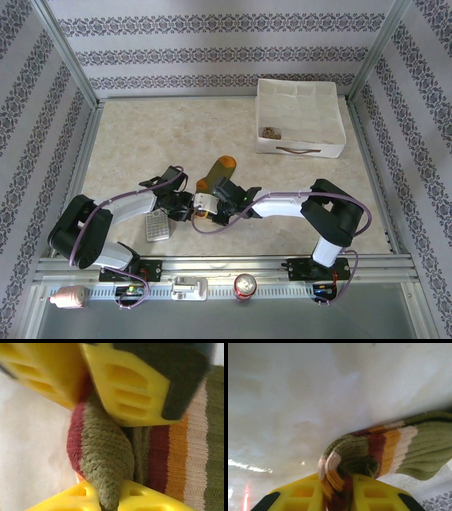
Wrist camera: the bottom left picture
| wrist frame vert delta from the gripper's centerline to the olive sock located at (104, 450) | 0.8 inches up |
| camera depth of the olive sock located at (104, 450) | 3.4 inches |
